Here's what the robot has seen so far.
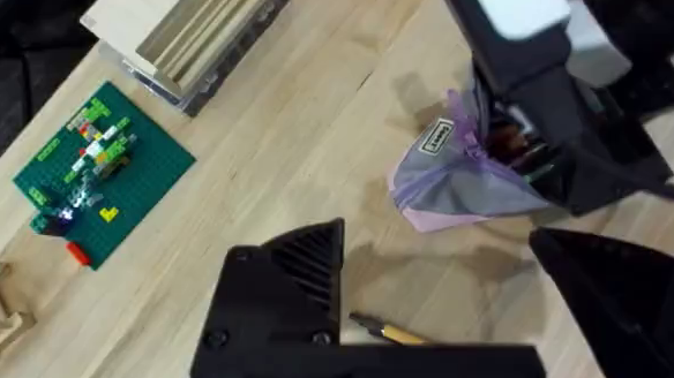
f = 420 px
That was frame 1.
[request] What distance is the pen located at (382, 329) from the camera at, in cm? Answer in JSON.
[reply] {"answer_cm": 39.2}
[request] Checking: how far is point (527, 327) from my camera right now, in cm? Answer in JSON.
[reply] {"answer_cm": 37.7}
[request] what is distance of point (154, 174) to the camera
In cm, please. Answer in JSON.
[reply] {"answer_cm": 47.4}
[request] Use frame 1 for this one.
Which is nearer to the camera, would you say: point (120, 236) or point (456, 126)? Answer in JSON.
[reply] {"answer": "point (456, 126)"}
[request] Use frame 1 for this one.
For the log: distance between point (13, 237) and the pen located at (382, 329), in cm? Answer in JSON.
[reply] {"answer_cm": 43.3}
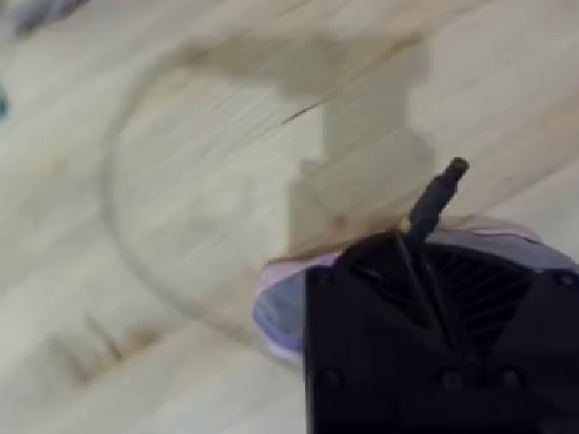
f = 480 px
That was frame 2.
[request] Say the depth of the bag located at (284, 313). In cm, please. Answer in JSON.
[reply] {"answer_cm": 31.9}
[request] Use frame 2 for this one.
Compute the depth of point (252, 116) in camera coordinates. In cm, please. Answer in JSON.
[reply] {"answer_cm": 35.4}
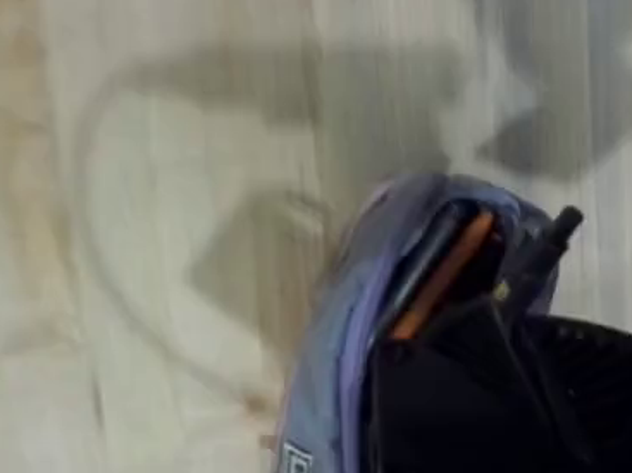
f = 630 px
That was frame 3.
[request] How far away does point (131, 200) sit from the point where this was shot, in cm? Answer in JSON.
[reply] {"answer_cm": 34.5}
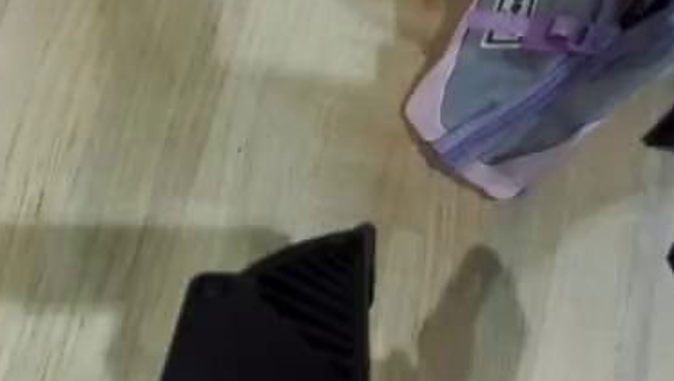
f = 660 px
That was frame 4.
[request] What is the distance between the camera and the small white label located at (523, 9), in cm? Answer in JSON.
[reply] {"answer_cm": 28.7}
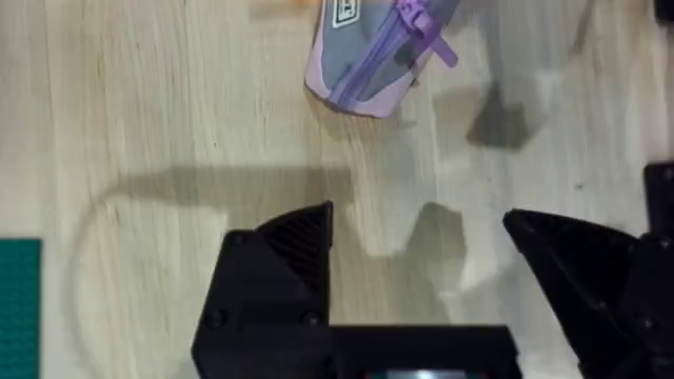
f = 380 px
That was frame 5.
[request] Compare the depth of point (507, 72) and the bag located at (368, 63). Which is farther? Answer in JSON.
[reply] {"answer": "point (507, 72)"}
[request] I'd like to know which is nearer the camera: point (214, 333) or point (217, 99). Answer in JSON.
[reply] {"answer": "point (214, 333)"}
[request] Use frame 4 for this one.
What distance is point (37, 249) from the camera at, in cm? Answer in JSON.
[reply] {"answer_cm": 27.1}
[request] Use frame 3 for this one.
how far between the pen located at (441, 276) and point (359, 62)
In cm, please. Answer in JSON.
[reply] {"answer_cm": 12.3}
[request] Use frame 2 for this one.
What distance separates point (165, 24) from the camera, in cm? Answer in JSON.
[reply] {"answer_cm": 34.4}
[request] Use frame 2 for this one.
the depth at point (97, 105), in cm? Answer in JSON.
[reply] {"answer_cm": 34.9}
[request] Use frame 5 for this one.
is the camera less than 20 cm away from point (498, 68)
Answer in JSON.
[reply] {"answer": false}
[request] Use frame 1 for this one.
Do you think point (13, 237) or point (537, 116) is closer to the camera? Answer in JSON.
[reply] {"answer": "point (537, 116)"}
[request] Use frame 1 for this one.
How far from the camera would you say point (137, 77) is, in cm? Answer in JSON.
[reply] {"answer_cm": 47.9}
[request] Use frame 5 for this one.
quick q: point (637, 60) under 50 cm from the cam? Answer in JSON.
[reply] {"answer": true}
